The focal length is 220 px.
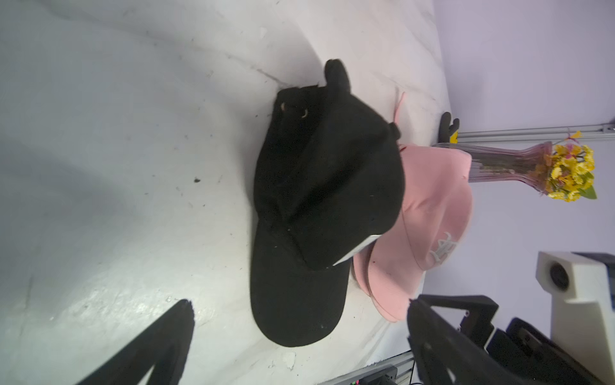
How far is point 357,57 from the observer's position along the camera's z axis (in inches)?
11.16

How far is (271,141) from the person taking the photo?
0.184 metres

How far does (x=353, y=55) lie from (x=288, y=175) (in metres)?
0.209

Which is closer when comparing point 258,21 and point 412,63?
point 258,21

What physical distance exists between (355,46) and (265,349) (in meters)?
0.342

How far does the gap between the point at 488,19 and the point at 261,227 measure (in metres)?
0.672

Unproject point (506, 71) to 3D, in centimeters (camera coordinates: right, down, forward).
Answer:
(54.0, -29.5, 57.1)

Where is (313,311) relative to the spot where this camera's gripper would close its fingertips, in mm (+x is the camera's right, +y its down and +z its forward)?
(12, 81, 155)

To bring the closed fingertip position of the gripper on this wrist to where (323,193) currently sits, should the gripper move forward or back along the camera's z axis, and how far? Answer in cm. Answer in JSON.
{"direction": "forward", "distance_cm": 5.7}

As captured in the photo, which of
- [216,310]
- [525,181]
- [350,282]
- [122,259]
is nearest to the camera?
[122,259]

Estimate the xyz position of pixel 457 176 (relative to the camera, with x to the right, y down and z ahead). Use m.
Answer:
(0.212, -0.017, 0.295)

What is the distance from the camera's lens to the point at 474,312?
0.240m

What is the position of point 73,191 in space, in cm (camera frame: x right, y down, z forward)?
(-11.5, 0.1, 10.8)

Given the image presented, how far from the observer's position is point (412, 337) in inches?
3.64

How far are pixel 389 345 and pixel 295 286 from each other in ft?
1.357

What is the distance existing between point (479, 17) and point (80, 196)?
2.422 ft

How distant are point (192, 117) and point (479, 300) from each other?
0.336 m

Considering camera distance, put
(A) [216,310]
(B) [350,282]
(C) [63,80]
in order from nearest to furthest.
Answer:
(C) [63,80] < (A) [216,310] < (B) [350,282]

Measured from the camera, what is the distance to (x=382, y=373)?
0.457m

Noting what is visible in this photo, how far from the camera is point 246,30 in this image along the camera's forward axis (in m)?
0.167

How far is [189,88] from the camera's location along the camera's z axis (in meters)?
0.142

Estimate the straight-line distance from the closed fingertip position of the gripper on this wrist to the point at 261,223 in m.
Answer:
0.099

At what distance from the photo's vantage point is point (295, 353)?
0.248 metres

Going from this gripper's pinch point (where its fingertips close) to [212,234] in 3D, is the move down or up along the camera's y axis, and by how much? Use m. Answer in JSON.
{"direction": "up", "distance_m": 0.019}

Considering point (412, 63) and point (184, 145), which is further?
point (412, 63)

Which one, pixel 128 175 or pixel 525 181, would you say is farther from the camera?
pixel 525 181

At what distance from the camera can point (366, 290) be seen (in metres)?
0.320
